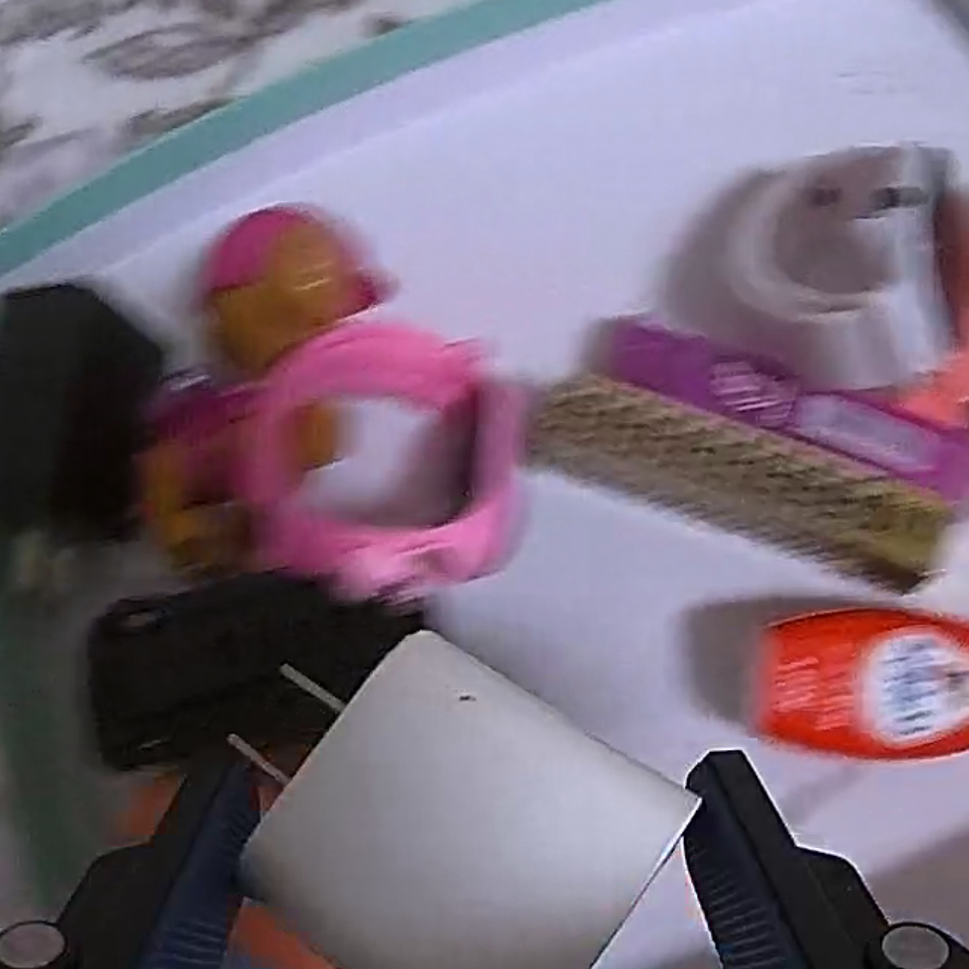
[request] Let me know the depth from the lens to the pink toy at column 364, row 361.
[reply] about 17.6 centimeters
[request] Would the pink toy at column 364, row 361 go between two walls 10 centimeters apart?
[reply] yes
